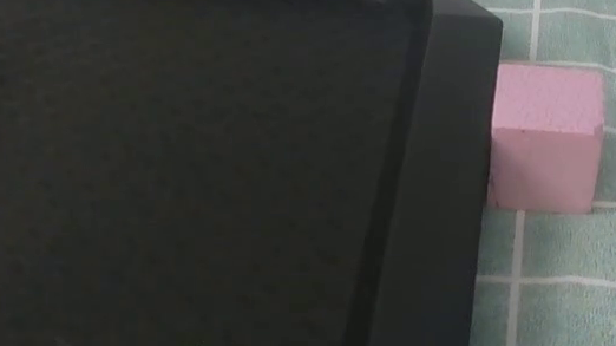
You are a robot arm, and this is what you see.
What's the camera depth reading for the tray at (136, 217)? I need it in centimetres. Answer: 36.5 cm
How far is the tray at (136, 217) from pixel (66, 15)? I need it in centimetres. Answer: 14.3 cm
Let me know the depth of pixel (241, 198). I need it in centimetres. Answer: 36.8 cm
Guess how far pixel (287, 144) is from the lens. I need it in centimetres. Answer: 39.1 cm
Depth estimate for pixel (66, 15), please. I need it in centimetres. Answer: 47.5 cm
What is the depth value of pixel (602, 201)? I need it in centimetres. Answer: 36.2 cm
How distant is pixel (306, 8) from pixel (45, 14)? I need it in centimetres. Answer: 10.8 cm
